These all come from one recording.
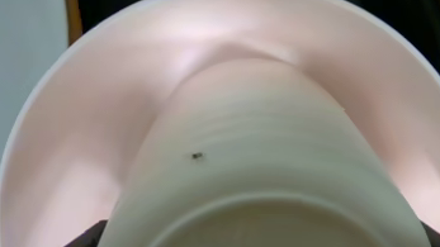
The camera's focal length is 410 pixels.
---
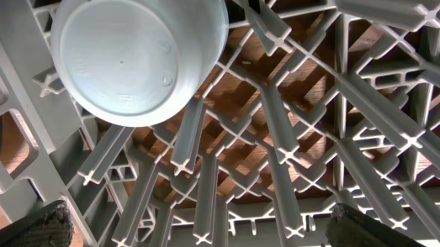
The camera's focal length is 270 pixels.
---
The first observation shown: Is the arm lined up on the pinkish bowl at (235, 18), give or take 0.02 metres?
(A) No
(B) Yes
(A) No
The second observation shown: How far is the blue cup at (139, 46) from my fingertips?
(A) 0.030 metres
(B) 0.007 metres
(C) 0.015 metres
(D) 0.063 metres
(D) 0.063 metres
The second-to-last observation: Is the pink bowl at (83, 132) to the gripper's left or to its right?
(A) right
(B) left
(B) left
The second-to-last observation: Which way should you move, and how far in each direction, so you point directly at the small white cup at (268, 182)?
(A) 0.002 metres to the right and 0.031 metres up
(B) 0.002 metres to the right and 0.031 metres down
(A) 0.002 metres to the right and 0.031 metres up
